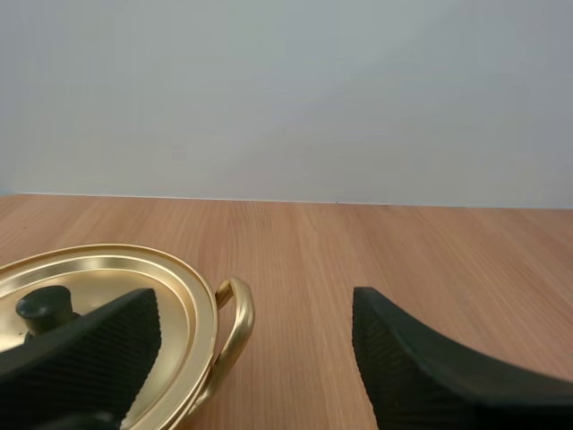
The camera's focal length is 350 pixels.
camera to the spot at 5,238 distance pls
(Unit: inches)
15.0 inches.

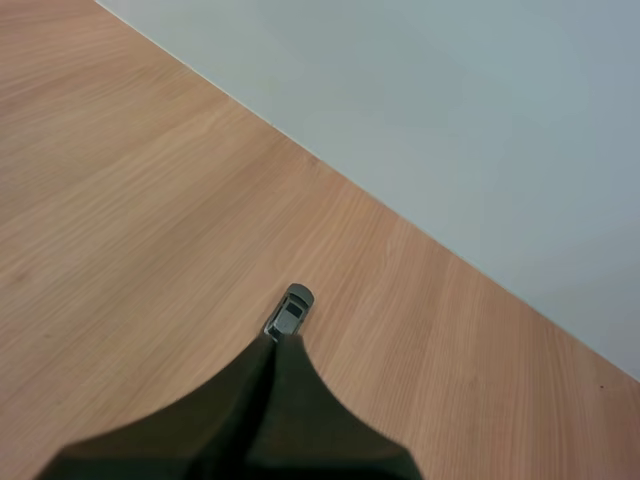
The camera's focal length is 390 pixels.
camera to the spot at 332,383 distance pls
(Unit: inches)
12.7 inches.

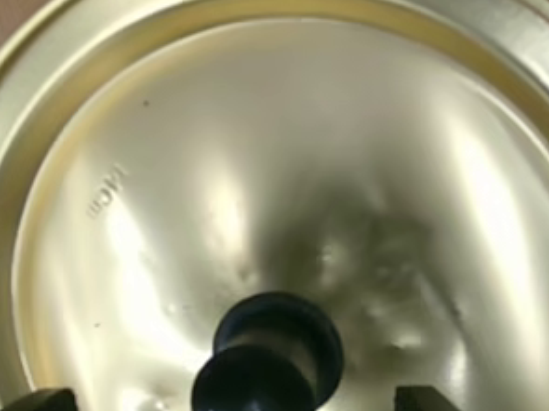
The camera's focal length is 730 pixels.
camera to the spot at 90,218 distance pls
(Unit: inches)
6.3 inches.

